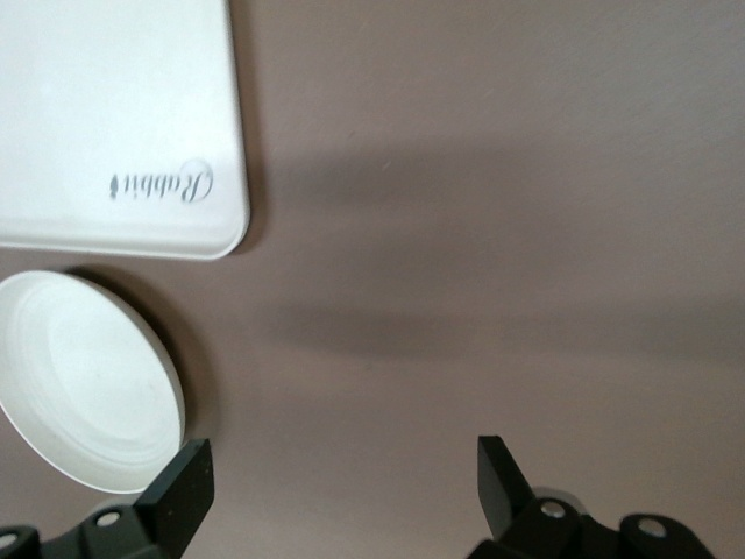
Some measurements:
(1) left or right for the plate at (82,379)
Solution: For the plate at (82,379), it's left.
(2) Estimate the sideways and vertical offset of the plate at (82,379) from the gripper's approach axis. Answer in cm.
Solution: Move 23.0 cm to the left and 4.5 cm down.
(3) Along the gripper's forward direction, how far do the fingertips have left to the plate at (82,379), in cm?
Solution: Roughly 20.4 cm ahead of the tips.
